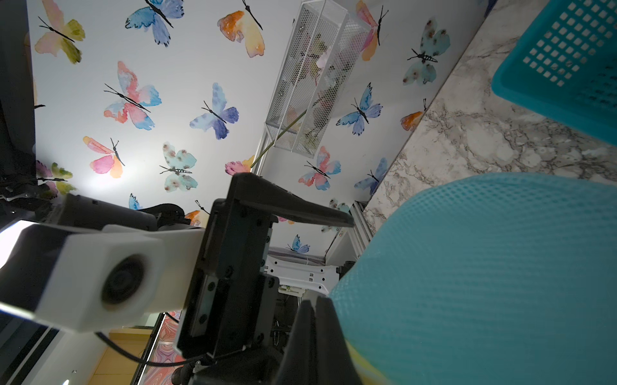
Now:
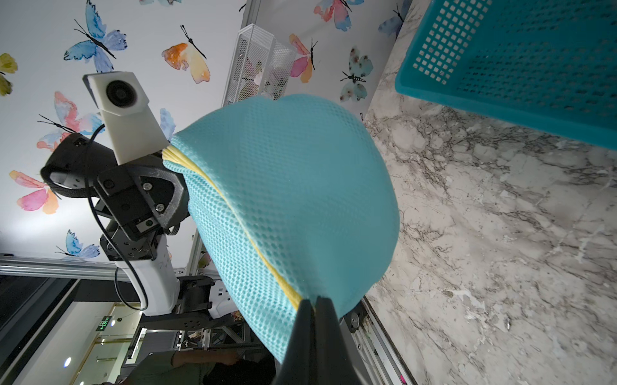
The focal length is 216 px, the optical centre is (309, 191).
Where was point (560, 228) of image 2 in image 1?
out of view
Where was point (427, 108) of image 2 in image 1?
[523, 111]
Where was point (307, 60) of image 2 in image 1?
[372, 34]
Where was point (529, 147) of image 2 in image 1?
out of view
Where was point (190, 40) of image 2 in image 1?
[247, 8]
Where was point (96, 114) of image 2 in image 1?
[154, 86]
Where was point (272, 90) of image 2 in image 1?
[335, 75]
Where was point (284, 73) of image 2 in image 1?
[351, 56]
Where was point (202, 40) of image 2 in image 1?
[260, 8]
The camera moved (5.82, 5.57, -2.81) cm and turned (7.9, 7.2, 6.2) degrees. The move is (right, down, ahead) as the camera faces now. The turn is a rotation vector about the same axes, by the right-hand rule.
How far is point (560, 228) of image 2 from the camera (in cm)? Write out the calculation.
Match in image 1: out of view, so can't triangulate
Estimated depth ≈ 25.7 cm
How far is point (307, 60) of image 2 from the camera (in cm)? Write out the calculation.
Match in image 1: (372, 34)
Lens distortion: small, but non-square pixels can throw off triangulation
Estimated depth ≈ 63.5 cm
